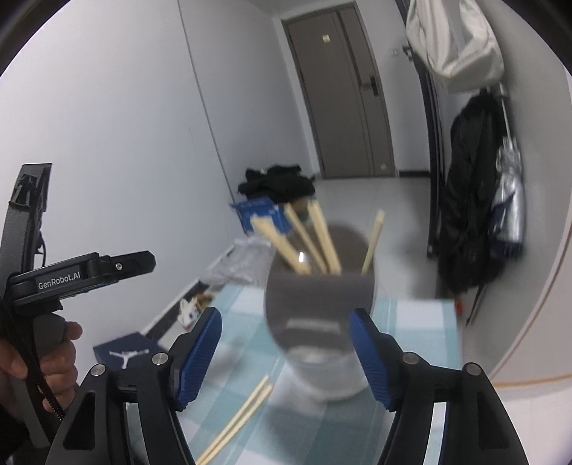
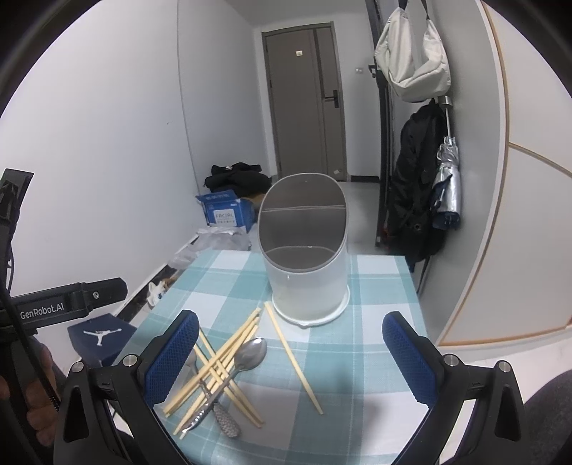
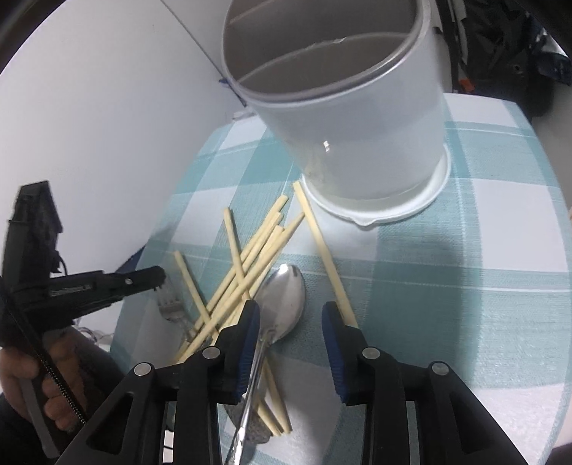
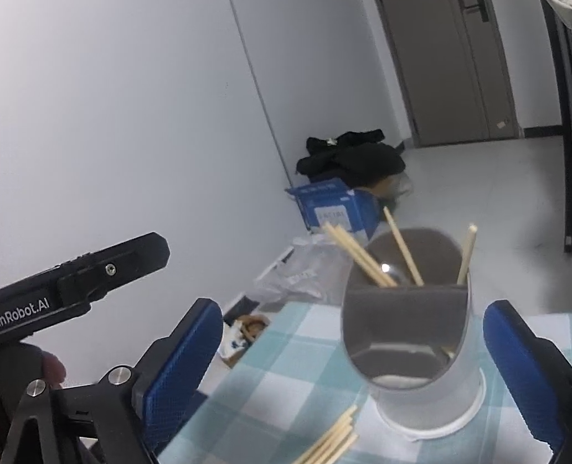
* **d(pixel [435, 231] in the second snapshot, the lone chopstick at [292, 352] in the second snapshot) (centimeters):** 47
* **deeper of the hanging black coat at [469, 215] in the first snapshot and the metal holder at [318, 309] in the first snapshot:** hanging black coat
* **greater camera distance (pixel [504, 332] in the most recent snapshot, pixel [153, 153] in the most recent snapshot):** pixel [153, 153] in the most recent snapshot
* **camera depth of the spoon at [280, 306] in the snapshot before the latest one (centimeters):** 14
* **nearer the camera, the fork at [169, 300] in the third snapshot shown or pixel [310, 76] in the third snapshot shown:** pixel [310, 76] in the third snapshot shown
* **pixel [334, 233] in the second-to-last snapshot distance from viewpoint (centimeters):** 16
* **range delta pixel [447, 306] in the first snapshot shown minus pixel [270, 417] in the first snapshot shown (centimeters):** 7
